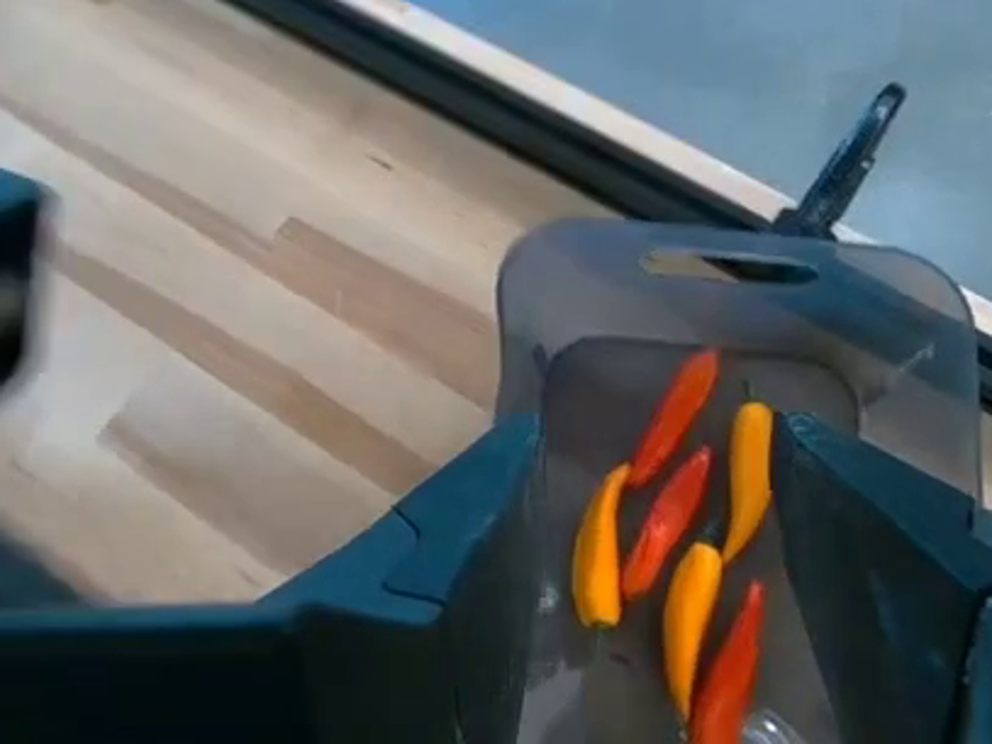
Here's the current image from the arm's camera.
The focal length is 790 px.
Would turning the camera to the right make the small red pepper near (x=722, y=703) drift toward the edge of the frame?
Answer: No
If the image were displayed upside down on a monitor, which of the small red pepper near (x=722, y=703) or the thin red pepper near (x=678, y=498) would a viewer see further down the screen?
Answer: The thin red pepper
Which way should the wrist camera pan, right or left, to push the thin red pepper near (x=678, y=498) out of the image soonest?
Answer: Left
